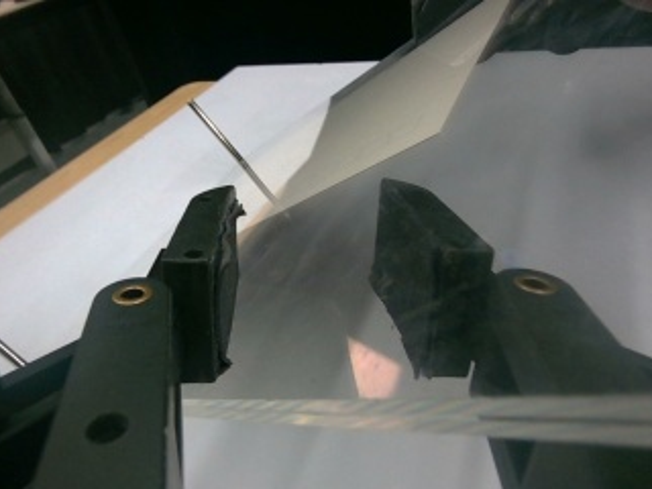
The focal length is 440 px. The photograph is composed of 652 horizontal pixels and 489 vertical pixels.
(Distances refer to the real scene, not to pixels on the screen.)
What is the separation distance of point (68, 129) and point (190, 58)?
1.268 metres

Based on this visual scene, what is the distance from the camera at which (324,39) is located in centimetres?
100.2

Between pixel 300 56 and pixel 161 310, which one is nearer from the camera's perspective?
pixel 161 310

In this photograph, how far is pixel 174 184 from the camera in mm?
377

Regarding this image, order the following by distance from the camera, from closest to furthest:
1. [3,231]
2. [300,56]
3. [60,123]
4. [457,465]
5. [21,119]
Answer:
[457,465] → [3,231] → [300,56] → [21,119] → [60,123]

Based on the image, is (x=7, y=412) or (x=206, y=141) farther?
(x=206, y=141)

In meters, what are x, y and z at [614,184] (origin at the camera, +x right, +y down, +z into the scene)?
(0.177, -0.037, 0.289)

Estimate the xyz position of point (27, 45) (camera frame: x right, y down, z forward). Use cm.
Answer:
(-134.9, -90.1, 186.7)

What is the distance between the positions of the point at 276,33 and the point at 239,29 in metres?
0.130

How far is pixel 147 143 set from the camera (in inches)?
17.95

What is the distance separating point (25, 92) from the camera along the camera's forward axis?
1.916 m

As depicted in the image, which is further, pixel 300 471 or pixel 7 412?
pixel 300 471

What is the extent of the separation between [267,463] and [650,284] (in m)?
0.198

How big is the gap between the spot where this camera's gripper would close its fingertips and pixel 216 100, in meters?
0.463

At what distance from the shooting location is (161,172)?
39.7cm

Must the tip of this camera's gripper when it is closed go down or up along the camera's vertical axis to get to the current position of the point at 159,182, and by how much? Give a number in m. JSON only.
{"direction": "up", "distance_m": 0.051}

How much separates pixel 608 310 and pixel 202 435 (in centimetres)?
19.5

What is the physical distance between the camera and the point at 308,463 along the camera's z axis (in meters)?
0.177

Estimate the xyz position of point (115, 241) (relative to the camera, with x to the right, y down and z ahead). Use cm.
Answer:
(-16.0, -0.2, 32.1)

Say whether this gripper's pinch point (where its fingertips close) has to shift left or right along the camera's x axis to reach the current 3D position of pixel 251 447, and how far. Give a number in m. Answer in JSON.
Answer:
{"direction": "left", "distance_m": 0.026}

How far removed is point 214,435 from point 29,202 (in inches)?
15.00

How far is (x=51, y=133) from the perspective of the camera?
2073 millimetres

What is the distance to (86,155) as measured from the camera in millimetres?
505

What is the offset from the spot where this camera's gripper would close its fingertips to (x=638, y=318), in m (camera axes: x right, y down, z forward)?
(0.145, 0.038, 0.104)

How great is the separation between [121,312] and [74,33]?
2.547 meters

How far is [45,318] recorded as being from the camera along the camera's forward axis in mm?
265

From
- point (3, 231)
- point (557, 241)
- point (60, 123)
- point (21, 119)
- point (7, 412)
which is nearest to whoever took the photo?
point (7, 412)
